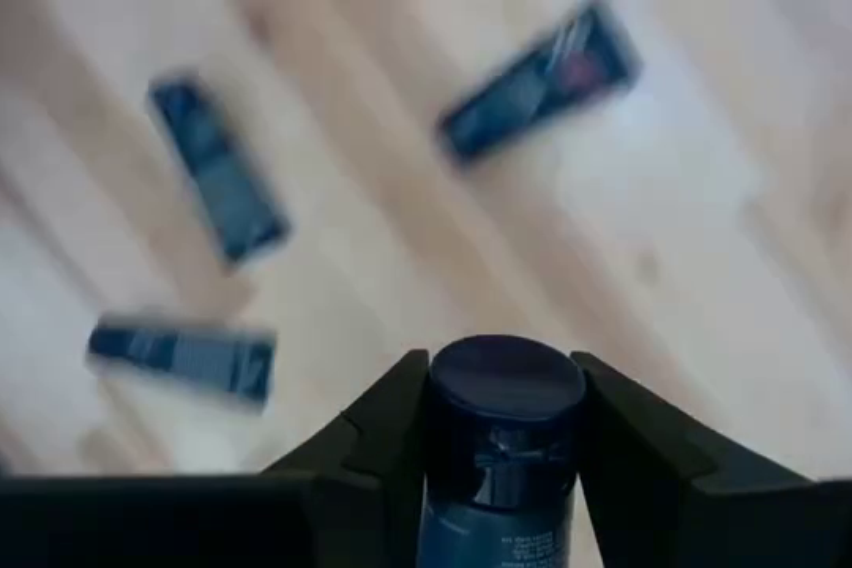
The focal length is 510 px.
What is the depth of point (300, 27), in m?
0.286
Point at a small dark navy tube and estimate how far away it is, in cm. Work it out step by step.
Pixel: (505, 385)
Endpoints: (426, 450), (575, 457)
Size in the image = √((575 - 426)² + (457 - 450)²) = 149 px
True size ≈ 2.4 cm
Depth = focal length · true size / size in the image = 510 · 2.4 / 149 = 8.2 cm
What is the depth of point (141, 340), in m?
0.303
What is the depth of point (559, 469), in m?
0.081
